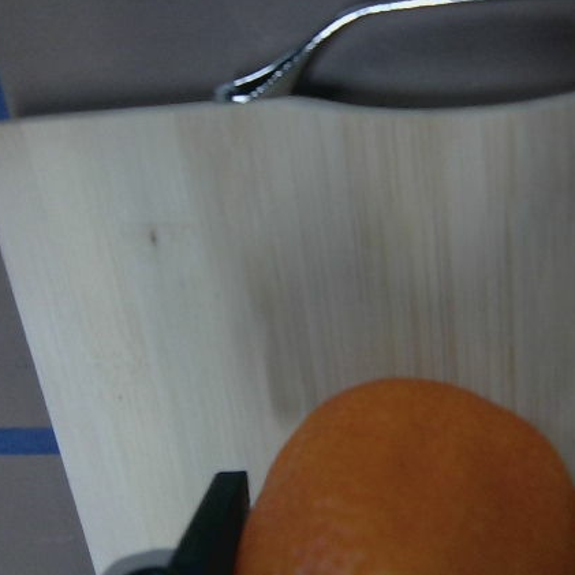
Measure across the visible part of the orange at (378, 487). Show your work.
Physical span ≈ 7.0 cm
Edges: (264, 487), (574, 487)
Span in pixels = 574 − 264 = 310 px
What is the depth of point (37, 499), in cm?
20.5
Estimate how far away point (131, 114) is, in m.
0.152
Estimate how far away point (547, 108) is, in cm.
13.6
